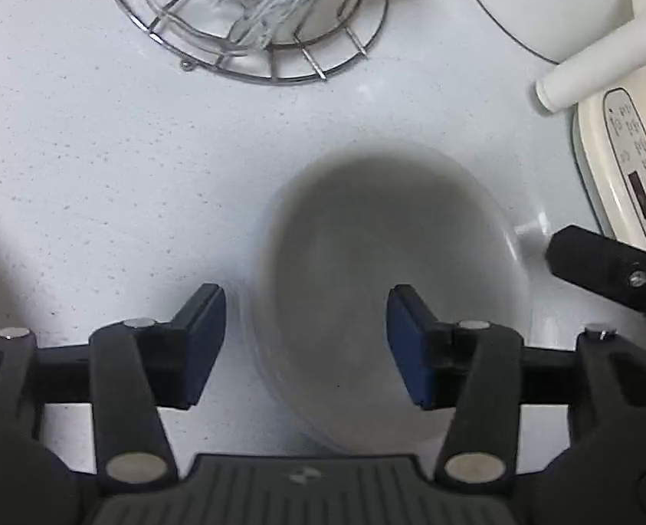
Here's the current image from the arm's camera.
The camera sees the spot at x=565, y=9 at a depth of 0.310 m.
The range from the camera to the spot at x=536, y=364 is 0.104 m.
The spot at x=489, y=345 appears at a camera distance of 0.103 m.
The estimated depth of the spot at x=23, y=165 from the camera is 0.209 m.
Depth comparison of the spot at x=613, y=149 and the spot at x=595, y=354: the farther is the spot at x=613, y=149.
